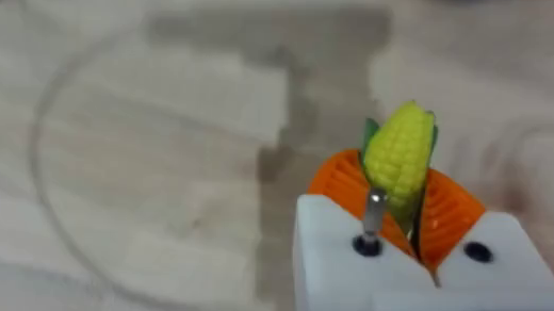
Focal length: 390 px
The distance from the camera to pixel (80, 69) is 27.3 cm.
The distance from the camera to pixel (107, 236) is 30.1 cm.
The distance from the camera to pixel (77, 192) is 29.3 cm.
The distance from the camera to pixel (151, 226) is 30.0 cm.
